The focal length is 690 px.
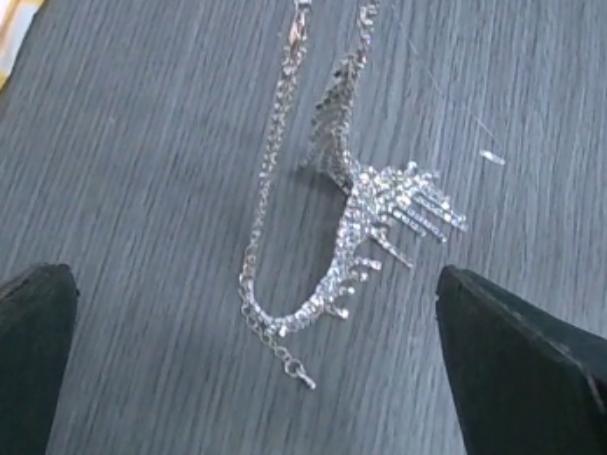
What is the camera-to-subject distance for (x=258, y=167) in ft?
0.70

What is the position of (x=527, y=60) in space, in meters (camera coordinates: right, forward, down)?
(0.077, 0.239, -0.058)

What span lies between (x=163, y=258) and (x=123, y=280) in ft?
0.04

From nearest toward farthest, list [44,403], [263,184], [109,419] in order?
1. [44,403]
2. [109,419]
3. [263,184]

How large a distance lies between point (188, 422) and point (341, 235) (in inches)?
2.75

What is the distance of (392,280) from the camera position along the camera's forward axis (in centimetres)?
20.8

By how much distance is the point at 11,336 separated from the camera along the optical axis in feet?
0.37

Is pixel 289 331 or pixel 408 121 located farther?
pixel 408 121

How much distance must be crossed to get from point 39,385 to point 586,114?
0.19m

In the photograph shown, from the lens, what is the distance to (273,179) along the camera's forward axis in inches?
8.35

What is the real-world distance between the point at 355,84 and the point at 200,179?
0.197ft

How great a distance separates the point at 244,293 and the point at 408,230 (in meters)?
0.05

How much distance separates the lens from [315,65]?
22.6 centimetres

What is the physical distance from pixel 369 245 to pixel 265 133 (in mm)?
48

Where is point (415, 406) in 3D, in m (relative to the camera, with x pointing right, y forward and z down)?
(0.031, 0.198, 0.051)

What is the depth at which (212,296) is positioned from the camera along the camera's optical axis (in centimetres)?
19.8

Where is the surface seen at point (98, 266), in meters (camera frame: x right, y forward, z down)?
(-0.059, 0.196, 0.011)

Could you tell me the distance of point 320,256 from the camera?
0.21 metres

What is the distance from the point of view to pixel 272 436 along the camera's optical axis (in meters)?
0.19

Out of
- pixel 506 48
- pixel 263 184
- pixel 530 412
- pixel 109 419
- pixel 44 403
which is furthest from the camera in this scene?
pixel 506 48

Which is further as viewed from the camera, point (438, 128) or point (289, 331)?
point (438, 128)

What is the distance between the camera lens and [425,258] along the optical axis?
0.694ft

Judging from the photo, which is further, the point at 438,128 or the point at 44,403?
the point at 438,128
